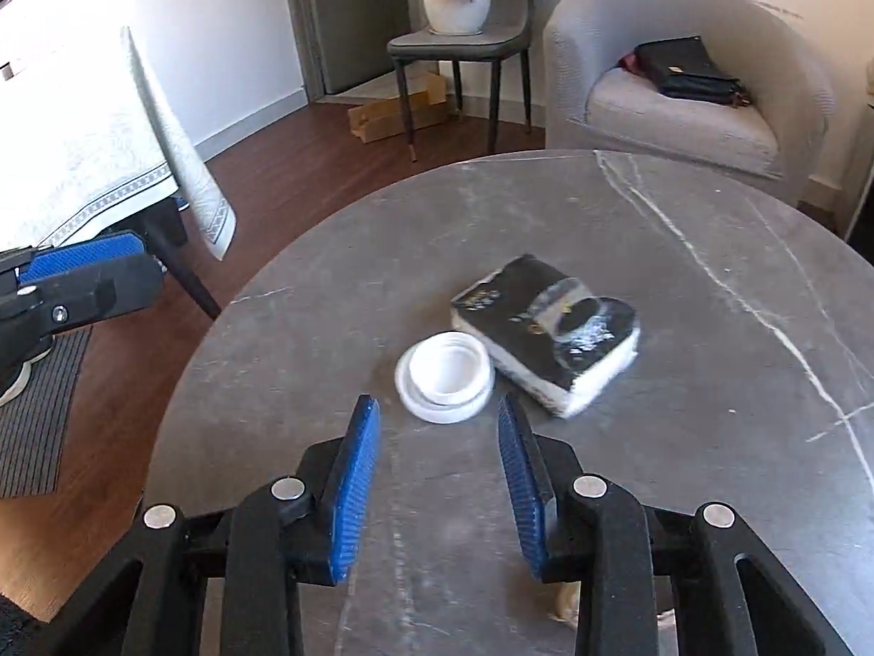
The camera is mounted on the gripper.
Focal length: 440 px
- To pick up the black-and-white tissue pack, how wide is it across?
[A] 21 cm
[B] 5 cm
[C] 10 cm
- B
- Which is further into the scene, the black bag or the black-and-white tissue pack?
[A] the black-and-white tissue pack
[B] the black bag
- B
